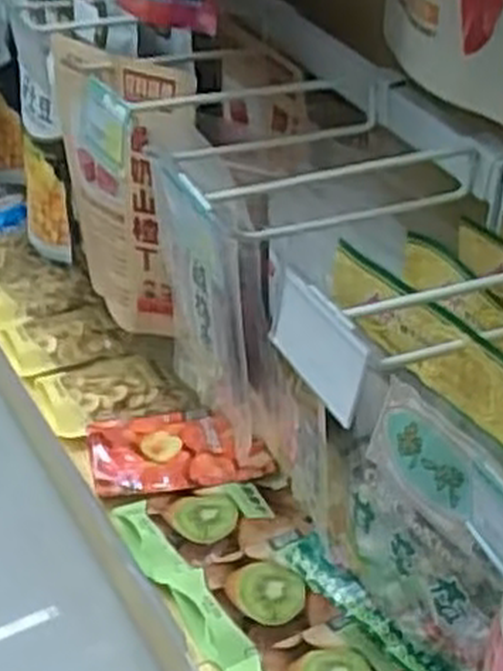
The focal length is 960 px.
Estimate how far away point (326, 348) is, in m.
0.439
